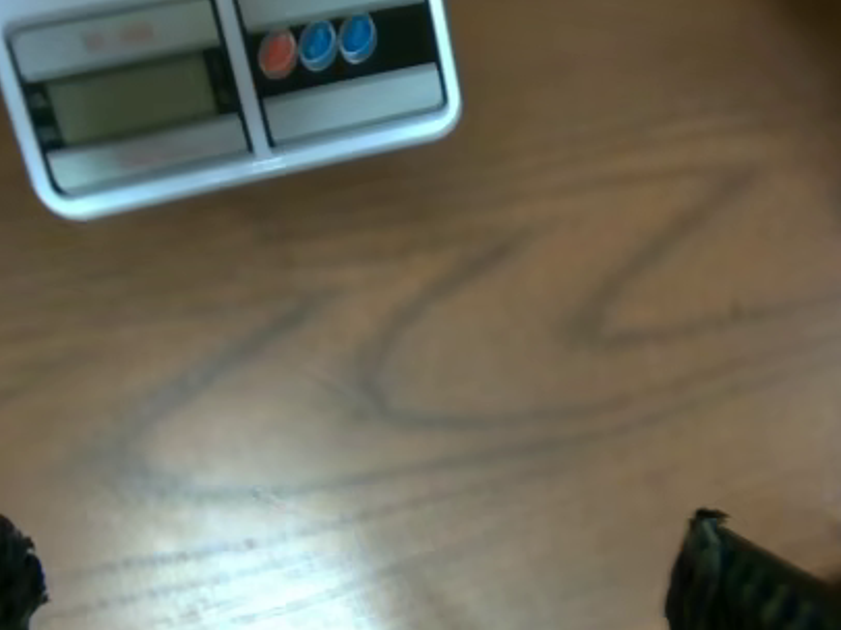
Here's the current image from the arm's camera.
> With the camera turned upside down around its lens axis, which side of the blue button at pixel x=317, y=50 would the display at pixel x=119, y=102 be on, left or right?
right
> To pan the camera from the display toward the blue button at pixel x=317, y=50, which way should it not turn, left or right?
left
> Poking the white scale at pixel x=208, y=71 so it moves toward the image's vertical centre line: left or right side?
left
